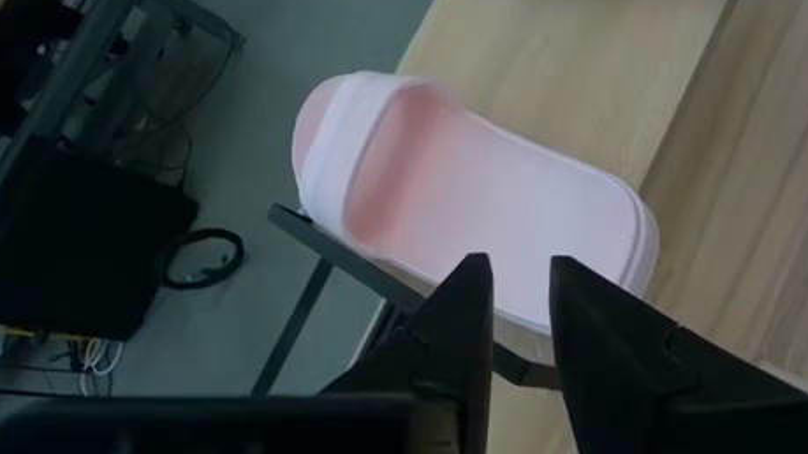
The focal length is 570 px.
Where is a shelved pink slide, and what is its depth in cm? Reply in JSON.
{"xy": [465, 208], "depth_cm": 28.4}
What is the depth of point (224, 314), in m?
1.95
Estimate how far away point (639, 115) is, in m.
0.28
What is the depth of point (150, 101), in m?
2.84
